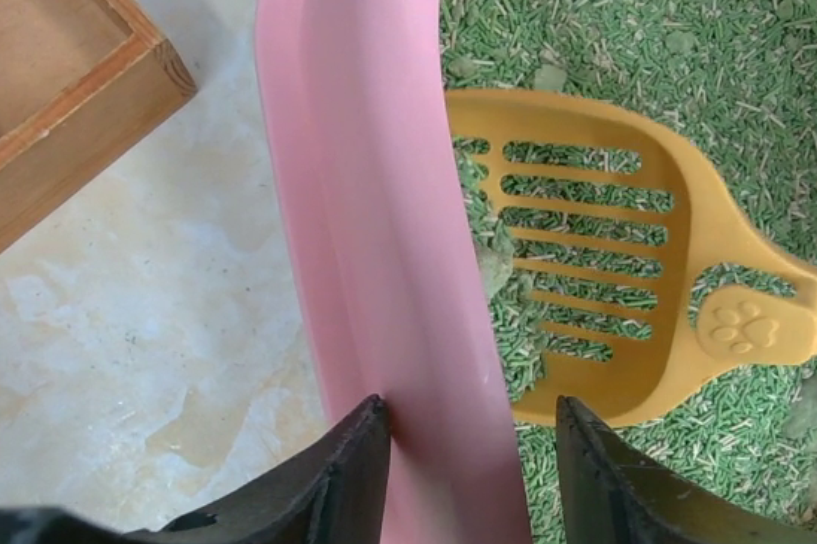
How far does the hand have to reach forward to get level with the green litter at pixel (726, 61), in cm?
18.9 cm
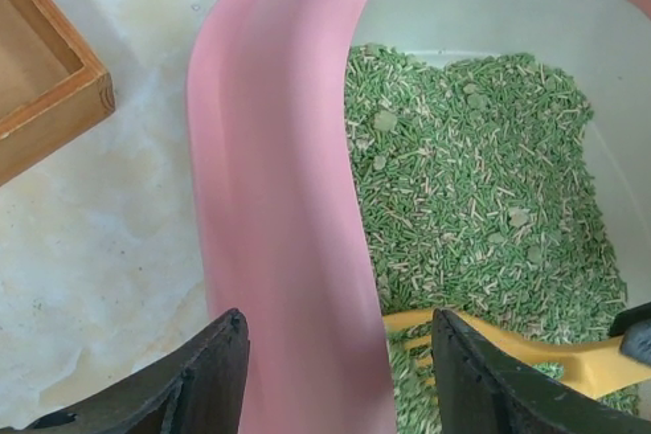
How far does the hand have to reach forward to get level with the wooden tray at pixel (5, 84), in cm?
13.0 cm
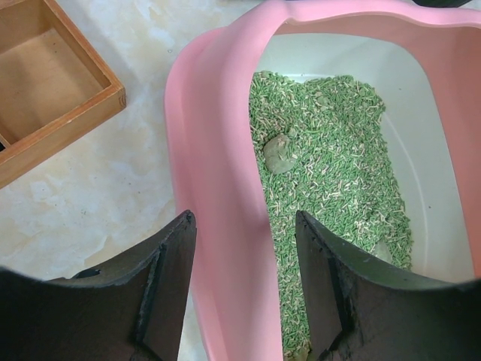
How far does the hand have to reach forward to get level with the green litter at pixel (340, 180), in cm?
11.9 cm
